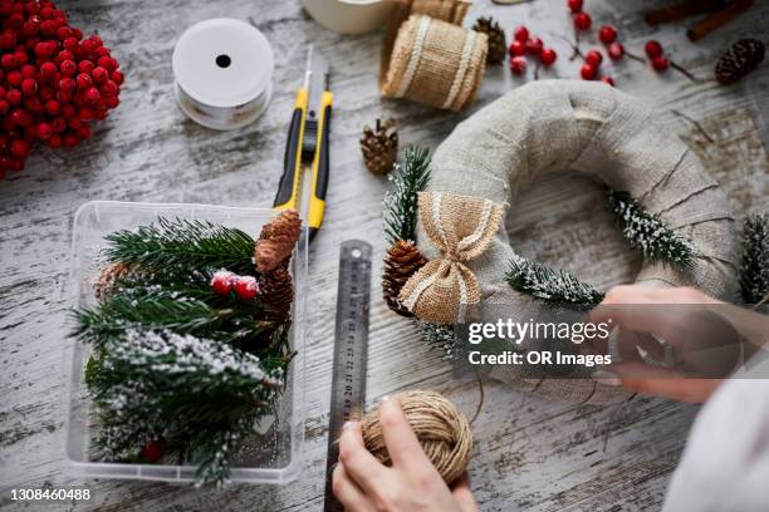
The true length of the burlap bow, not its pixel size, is 4.0 inches.
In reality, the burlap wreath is 10.1 inches wide.
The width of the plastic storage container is 8.2 inches.
